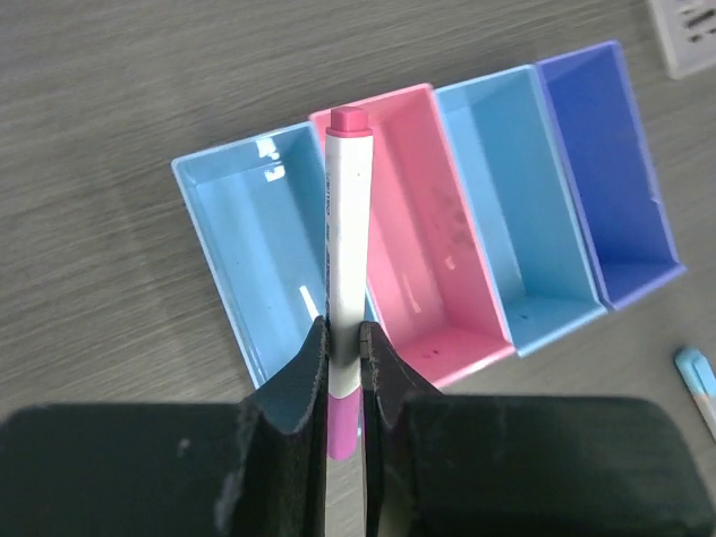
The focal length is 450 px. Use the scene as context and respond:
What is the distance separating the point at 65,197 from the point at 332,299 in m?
0.215

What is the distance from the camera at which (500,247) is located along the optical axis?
1.153 feet

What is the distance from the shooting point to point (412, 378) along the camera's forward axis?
9.3cm

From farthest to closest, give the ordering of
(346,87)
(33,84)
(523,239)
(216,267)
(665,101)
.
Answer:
(665,101), (523,239), (346,87), (33,84), (216,267)

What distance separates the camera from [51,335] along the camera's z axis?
262 mm

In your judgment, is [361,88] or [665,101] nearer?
[361,88]

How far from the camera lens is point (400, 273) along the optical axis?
325 millimetres

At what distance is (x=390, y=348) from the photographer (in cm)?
11.3

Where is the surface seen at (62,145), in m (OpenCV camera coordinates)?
(-0.176, -0.073, 0.263)

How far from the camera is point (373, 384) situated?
0.295 ft

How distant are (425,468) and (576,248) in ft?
0.956

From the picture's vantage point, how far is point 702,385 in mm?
397

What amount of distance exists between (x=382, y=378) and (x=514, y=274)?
0.950ft

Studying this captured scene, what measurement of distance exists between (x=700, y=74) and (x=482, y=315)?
0.347 m

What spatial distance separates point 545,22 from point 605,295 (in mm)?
233

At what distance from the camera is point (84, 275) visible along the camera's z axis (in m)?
0.267

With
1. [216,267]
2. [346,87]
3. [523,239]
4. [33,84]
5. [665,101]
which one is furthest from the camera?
[665,101]

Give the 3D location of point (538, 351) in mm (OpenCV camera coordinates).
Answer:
(149, 69, 364)

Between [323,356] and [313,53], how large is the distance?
26.3 centimetres

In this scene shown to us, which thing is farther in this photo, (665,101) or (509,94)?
(665,101)

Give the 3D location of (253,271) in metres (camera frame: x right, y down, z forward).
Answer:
(-0.069, 0.002, 0.295)

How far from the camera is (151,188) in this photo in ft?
0.911
